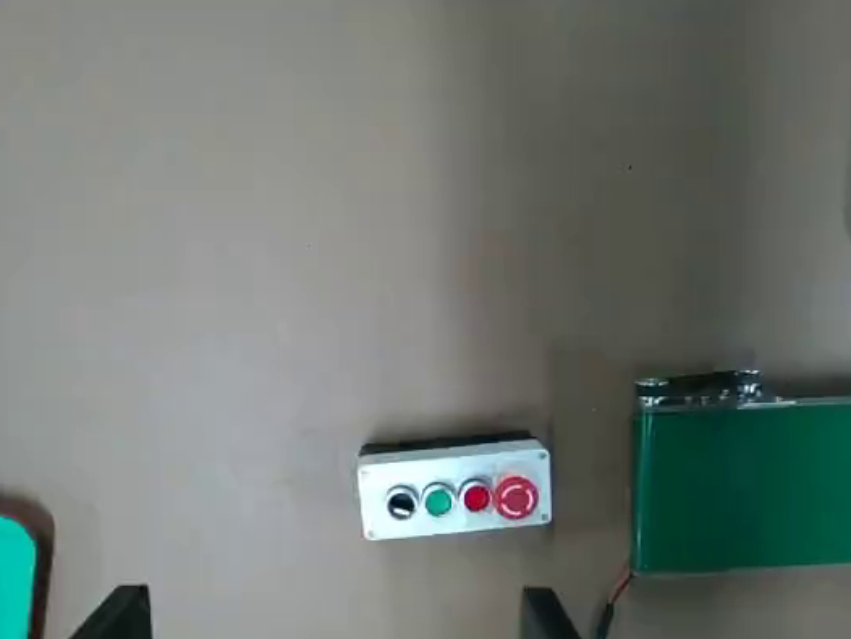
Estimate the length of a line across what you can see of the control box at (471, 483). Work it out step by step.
True size ~ 16.7 cm
Edges: (360, 494), (548, 477)
Size in pixels = sqrt((548 - 360)**2 + (494 - 477)**2) = 189 px
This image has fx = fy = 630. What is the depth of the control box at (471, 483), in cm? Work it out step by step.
Depth = focal length * true size / size in pixels = 630 * 16.7 / 189 = 55.7 cm
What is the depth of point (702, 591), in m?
0.646
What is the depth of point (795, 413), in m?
0.545
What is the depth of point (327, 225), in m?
0.581
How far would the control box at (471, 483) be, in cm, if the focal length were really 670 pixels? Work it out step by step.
Depth = focal length * true size / size in pixels = 670 * 16.7 / 189 = 59.2 cm
